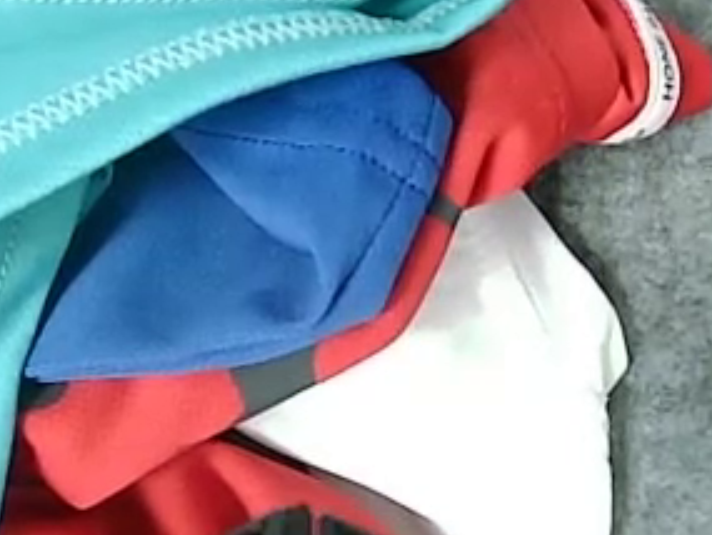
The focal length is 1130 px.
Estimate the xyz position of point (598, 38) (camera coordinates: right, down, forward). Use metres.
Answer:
(0.046, -0.043, 0.218)

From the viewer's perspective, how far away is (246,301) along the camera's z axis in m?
0.192

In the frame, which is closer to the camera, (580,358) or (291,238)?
(291,238)

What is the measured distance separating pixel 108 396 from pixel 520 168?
0.083 metres

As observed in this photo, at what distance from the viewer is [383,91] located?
18.7cm

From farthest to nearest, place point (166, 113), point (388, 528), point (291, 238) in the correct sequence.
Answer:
point (388, 528), point (291, 238), point (166, 113)

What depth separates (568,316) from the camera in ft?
0.782

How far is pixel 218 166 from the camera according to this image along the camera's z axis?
0.206m

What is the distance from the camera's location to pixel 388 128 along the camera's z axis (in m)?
0.186

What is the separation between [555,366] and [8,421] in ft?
0.359

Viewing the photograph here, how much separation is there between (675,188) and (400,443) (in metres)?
0.085

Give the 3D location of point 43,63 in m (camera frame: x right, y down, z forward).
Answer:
(-0.049, -0.032, 0.182)

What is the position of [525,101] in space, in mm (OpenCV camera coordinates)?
(30, -29, 202)

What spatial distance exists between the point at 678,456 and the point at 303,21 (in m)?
0.124

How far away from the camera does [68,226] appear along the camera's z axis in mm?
195

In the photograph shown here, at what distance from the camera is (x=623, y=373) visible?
0.807ft

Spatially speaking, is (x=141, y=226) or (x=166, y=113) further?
(x=141, y=226)

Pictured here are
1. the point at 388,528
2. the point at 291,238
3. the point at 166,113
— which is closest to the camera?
the point at 166,113

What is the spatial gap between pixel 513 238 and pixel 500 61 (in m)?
0.048

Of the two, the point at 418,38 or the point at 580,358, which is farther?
the point at 580,358

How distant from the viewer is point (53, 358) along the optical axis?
0.194 meters

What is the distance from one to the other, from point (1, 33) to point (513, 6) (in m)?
0.091

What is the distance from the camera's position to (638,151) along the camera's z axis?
25.6cm
